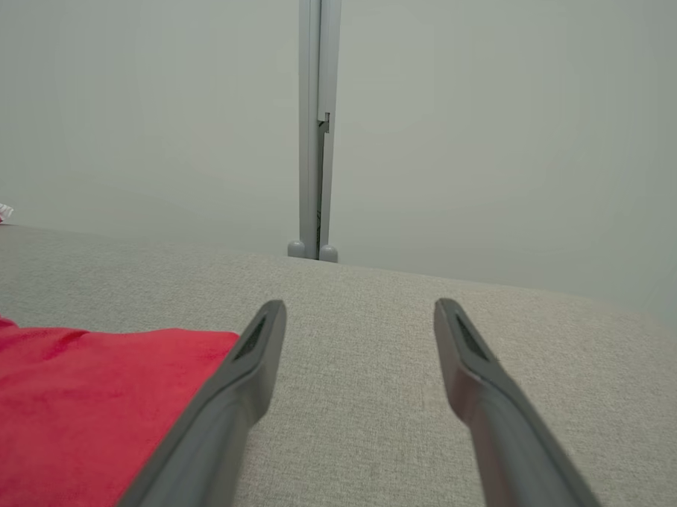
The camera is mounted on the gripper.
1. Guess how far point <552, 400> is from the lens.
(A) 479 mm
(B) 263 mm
B
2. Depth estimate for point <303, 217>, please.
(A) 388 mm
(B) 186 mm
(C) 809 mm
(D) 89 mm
C
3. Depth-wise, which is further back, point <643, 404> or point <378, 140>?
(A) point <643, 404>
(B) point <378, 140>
B
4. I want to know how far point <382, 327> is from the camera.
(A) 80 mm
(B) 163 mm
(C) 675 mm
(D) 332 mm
D
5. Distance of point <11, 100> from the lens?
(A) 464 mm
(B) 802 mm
B
